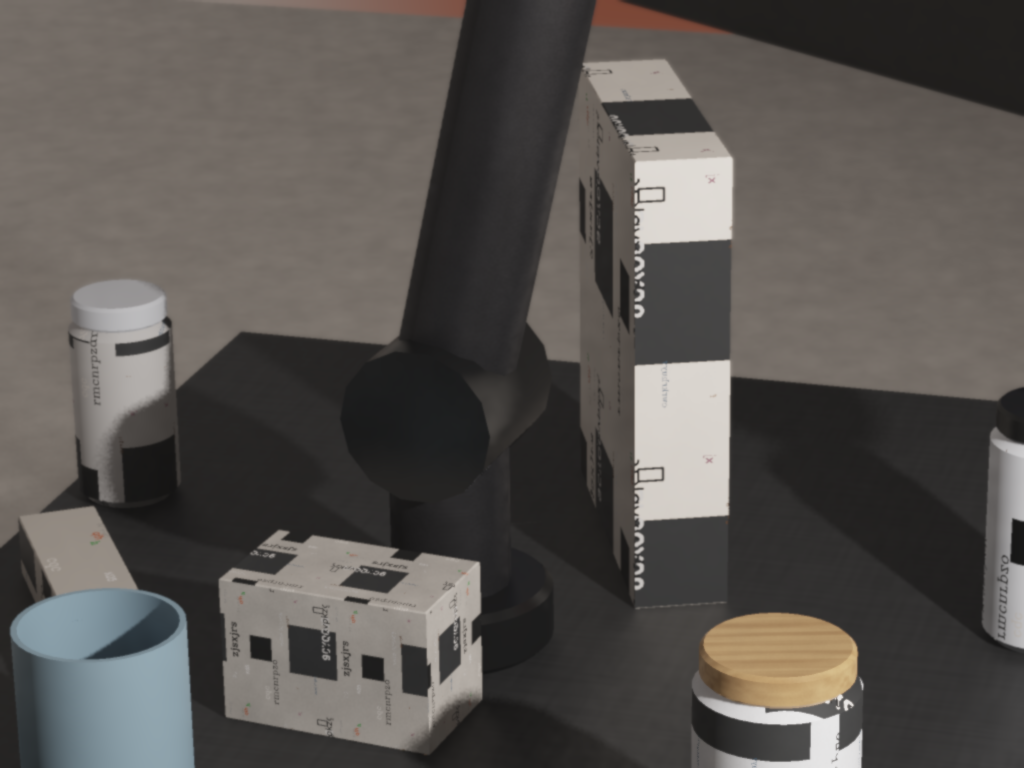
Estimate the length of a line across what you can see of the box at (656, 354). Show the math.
True size ~ 32.5 cm
Edge pixels: (656, 60), (656, 606)
Size in pixels = 606 - 60 = 546 px
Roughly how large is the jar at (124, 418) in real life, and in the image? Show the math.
True size ~ 13.7 cm
Edge pixels: (117, 280), (130, 507)
Size in pixels = sqrt((130 - 117)**2 + (507 - 280)**2) = 227 px
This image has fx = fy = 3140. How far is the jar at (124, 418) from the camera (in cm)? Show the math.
Depth = focal length * true size / size in pixels = 3140 * 13.7 / 227 = 189.5 cm
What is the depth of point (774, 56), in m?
5.864
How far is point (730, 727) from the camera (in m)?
1.365
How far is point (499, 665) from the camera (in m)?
1.665
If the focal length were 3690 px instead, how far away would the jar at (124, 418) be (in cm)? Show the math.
Depth = focal length * true size / size in pixels = 3690 * 13.7 / 227 = 222.7 cm
